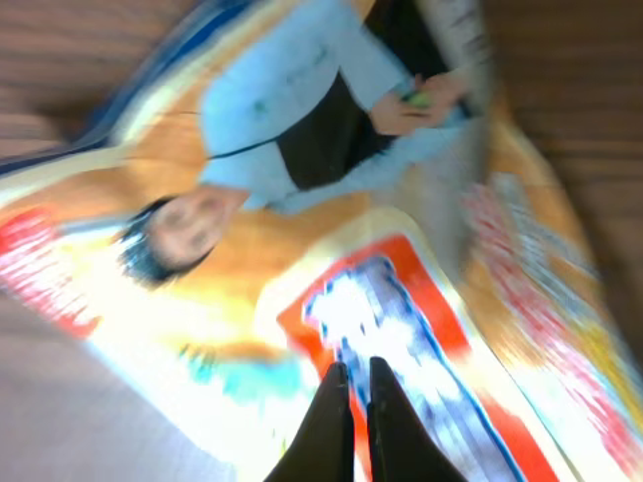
Input: What's the depth to the spot at 446,64 in millimetres? Reply in plain English.
Output: From the viewpoint of this photo, the spot at 446,64 is 112mm away.
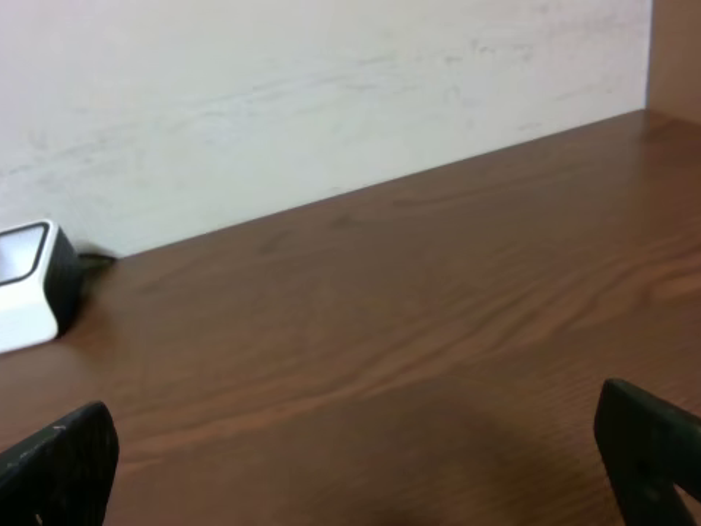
Input: What's the depth to the spot at 584,386 in millimetres? Reply in plain English.
Output: From the viewpoint of this photo, the spot at 584,386 is 291mm away.
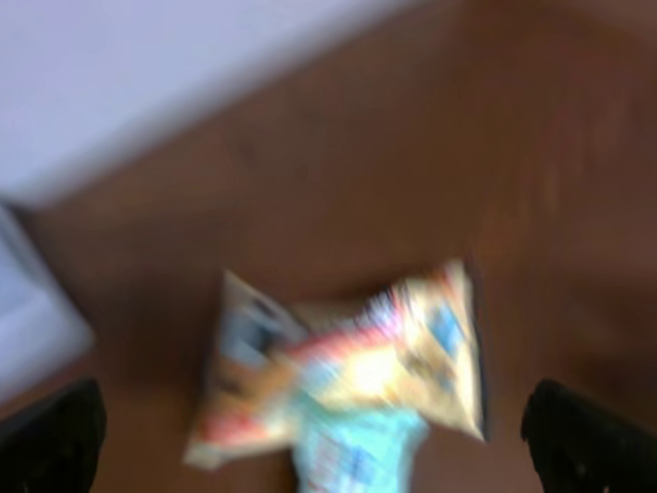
Input: What's the depth to the spot at 561,69 in millimetres? Reply in plain English.
Output: From the viewpoint of this photo, the spot at 561,69 is 604mm away.
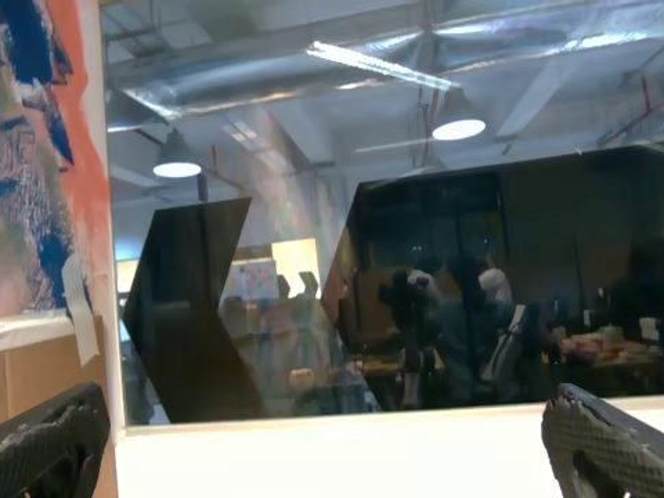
Input: What's the depth to the spot at 235,57 in millimetres? Reply in plain English.
Output: From the viewpoint of this photo, the spot at 235,57 is 902mm away.
